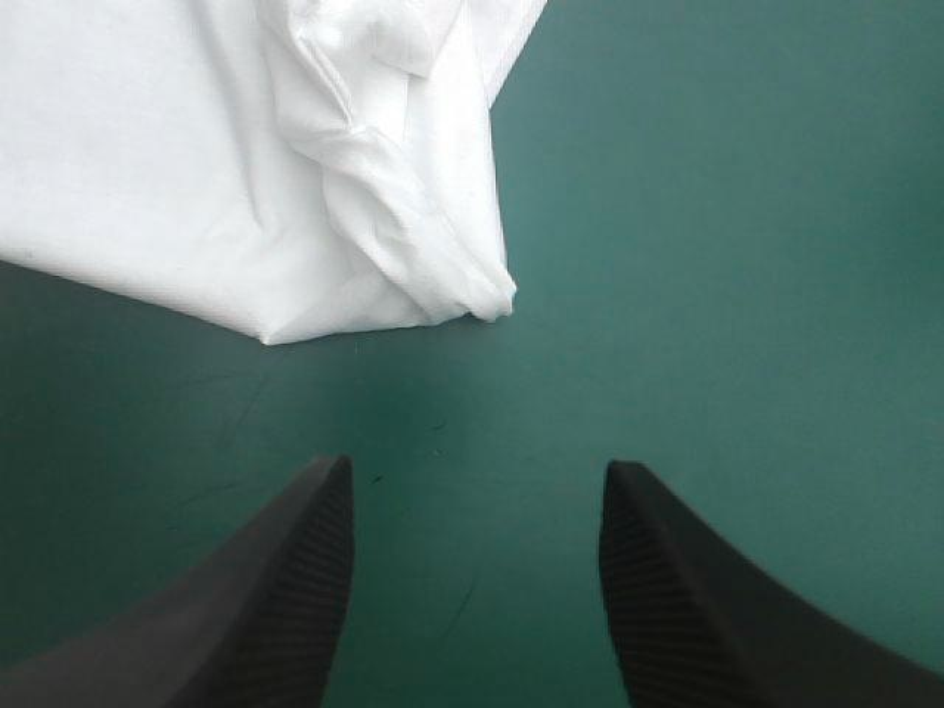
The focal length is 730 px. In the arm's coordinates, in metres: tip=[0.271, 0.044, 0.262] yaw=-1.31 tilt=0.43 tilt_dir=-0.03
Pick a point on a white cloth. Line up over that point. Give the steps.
White cloth: pixel (270, 170)
Spot straight below the gripper: (414, 418)
Offset right in the image ≈ -0.061 m
Offset up in the image ≈ 0.101 m
Image right, in the arm's axes = (cos(yaw), sin(yaw)) = (cos(-1.31), sin(-1.31)) = (0.258, -0.966)
Image up, in the arm's axes = (-sin(yaw), cos(yaw)) = (0.966, 0.258)
Move = offset right × image right + offset up × image up = -0.061 × (0.258, -0.966) + 0.101 × (0.966, 0.258) = (0.082, 0.085) m
New position = tip + move = (0.271, 0.044) + (0.082, 0.085) = (0.353, 0.129) m
Distance to move = √(0.082² + 0.085²) = 0.118 m
Lined up to begin with (within 0.02 m)? 0.118 ≥ 0.02, so no
